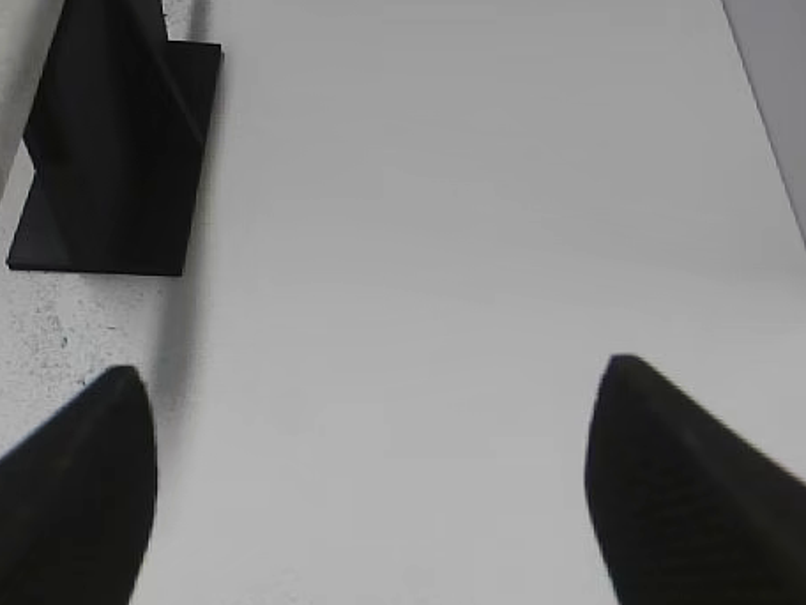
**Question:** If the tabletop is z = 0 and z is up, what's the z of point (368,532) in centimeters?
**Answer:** About 0.0 centimetres.

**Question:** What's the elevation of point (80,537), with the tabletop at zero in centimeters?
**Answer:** About 24.6 centimetres.

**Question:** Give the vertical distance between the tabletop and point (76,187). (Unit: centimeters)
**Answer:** About 6.0 centimetres.

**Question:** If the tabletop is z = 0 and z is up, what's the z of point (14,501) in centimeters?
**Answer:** About 25.5 centimetres.

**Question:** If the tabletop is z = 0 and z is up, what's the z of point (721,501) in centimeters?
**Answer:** About 25.8 centimetres.

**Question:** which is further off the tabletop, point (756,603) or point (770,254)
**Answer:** Point (756,603).

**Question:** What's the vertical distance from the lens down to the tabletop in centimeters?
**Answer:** About 33.8 centimetres.

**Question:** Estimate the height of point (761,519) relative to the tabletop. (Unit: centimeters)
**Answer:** About 26.2 centimetres.

